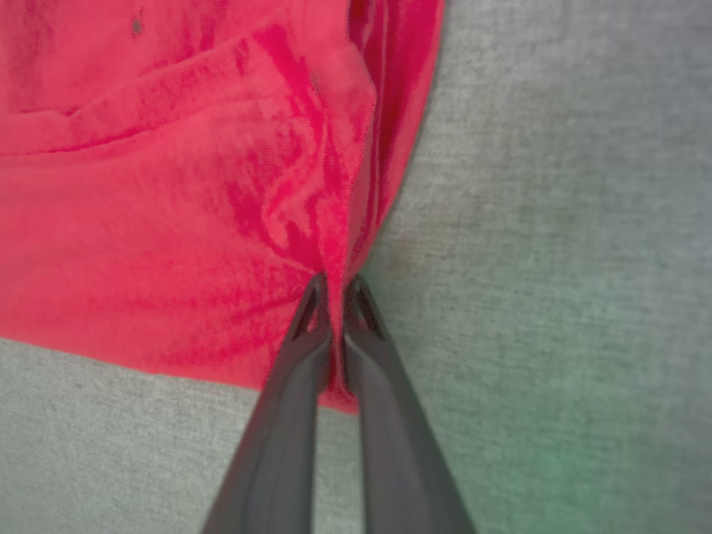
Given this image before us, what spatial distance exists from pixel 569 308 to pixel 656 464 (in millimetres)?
39

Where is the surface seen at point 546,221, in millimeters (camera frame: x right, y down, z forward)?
(39, -9, 76)

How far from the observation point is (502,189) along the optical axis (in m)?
0.08

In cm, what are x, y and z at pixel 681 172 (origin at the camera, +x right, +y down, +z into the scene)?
(6.1, -1.8, 7.0)

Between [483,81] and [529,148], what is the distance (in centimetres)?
1.7

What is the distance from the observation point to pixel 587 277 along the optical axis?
0.08m

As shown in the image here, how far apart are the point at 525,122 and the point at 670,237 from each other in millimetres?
35

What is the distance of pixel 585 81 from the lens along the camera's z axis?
0.234ft

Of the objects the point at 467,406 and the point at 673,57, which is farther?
the point at 467,406

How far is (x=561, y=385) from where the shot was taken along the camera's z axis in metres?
0.08

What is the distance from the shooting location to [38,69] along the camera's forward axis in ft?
0.38

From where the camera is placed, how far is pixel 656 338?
0.07 metres

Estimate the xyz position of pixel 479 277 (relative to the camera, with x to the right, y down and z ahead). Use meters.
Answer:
(0.027, 0.002, 0.083)

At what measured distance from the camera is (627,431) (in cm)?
7.9

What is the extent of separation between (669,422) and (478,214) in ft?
0.19

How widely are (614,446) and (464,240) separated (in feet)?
0.18

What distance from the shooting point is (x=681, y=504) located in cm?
7.8

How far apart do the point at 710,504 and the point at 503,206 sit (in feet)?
0.25

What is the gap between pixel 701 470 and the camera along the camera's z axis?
7.6 cm
